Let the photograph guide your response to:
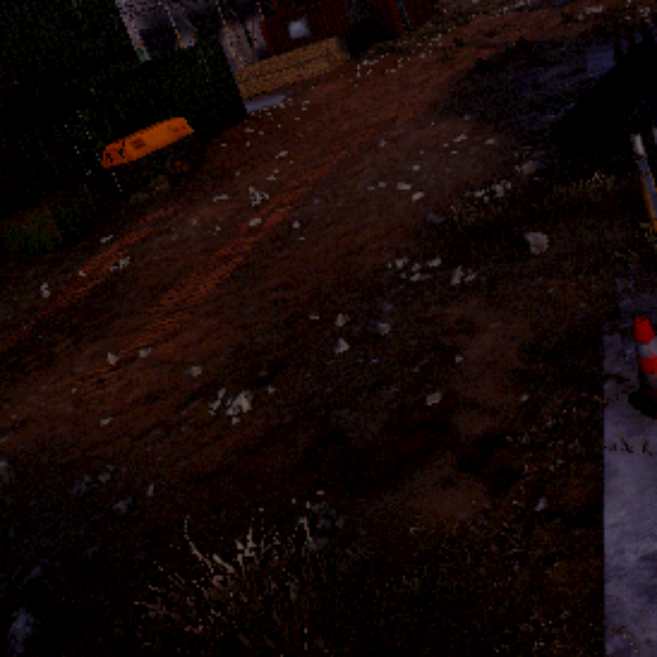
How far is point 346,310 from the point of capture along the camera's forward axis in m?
6.88

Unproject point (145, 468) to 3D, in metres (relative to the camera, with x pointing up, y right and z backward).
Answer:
(-0.92, -1.25, -5.67)

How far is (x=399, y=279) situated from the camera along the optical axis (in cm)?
709

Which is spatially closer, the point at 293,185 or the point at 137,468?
the point at 137,468

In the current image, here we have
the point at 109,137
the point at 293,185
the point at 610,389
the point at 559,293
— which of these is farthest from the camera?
the point at 109,137

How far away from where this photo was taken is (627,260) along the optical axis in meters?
5.60

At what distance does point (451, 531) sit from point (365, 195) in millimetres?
6725

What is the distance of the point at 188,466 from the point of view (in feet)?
18.0

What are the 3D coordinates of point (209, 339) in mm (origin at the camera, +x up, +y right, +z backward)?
(-50, -1081, -7365)

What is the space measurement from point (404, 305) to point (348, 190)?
14.2ft

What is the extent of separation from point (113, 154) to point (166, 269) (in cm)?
614

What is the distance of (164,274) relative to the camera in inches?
396

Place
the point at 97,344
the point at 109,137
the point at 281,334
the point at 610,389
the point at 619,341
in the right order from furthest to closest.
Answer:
the point at 109,137 > the point at 97,344 > the point at 281,334 > the point at 619,341 > the point at 610,389

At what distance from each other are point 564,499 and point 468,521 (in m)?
0.48

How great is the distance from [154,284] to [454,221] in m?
4.22

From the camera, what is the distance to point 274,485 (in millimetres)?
4840

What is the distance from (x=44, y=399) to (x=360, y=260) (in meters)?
3.24

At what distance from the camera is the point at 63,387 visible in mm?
7561

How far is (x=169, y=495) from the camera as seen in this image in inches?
206

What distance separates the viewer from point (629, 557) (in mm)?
3355

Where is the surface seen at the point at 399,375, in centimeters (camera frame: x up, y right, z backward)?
(-30, 51, -550)

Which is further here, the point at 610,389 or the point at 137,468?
the point at 137,468

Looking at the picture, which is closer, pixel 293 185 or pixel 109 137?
pixel 293 185
